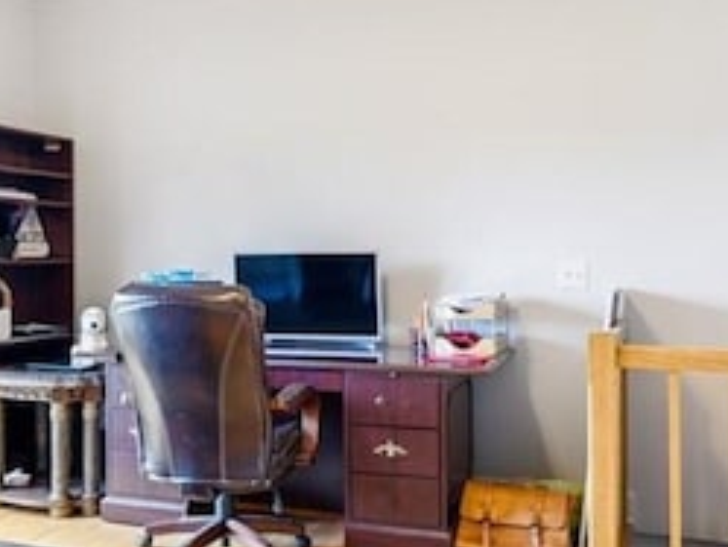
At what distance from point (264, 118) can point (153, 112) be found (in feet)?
2.08

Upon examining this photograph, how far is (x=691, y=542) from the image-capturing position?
14.5 feet

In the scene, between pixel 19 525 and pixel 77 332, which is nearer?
pixel 19 525

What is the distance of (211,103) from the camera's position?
4.93 m

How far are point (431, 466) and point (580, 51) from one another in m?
1.93

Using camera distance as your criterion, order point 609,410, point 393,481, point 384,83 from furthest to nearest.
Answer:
point 384,83
point 393,481
point 609,410

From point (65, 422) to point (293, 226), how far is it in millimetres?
1452

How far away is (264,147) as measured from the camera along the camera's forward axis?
4.85m

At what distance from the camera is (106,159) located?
16.8 ft

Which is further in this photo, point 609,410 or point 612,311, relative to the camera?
point 612,311

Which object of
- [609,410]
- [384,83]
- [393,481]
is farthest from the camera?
[384,83]

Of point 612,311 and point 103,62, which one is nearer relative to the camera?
point 612,311

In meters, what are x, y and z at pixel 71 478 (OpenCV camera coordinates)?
(-1.38, 0.97, 4.44)

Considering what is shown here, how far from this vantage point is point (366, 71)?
4.71 metres

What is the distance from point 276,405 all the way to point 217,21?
7.18 feet

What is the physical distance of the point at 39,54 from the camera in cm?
524

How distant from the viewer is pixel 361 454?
155 inches

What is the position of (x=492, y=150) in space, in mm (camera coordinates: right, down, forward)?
(553, -553, 4556)

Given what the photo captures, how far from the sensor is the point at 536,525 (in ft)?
12.5

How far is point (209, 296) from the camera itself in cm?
333

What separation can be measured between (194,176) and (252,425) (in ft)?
6.09

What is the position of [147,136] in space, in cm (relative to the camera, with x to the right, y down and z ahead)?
(-115, -73, 504)

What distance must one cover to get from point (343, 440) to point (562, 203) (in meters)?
1.41
